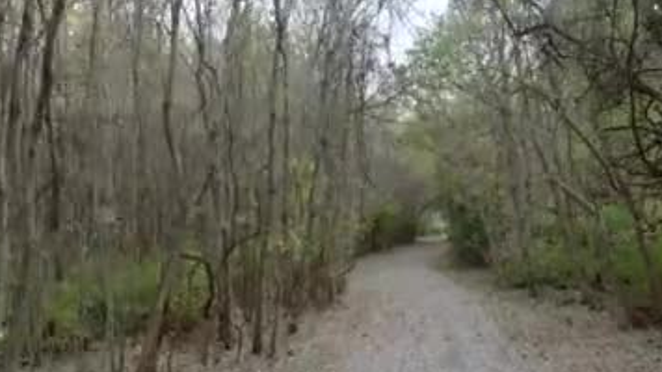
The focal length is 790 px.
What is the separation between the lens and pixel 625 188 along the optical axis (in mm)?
9425

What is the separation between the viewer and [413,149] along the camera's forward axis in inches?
1160

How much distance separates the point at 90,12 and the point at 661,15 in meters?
7.60

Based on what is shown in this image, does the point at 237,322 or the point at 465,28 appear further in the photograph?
the point at 465,28

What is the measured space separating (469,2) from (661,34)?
363 inches

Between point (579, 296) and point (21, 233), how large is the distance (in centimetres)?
1157

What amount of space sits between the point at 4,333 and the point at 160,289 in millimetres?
1932

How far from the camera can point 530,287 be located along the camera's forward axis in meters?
17.1

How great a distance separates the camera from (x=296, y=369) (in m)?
9.69

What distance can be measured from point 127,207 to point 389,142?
15.7 m

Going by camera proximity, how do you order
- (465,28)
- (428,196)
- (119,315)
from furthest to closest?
(428,196), (465,28), (119,315)

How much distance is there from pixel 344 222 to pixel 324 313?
2842mm

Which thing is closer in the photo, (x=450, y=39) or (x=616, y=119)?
(x=616, y=119)

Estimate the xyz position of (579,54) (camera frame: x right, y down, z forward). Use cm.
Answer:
(240, -127, 745)

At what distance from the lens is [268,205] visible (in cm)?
1098

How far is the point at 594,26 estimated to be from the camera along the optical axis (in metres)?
8.88

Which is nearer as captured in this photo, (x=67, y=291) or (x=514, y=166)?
(x=67, y=291)

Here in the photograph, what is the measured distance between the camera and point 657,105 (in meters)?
7.17

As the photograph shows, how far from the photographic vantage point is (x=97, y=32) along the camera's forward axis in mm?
9520

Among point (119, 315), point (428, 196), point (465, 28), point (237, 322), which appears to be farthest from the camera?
point (428, 196)

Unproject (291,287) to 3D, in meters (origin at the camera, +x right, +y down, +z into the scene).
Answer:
(-0.65, 1.69, 13.17)

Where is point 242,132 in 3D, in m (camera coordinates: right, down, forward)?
(-1.32, -0.80, 12.23)

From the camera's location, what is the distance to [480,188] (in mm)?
20540
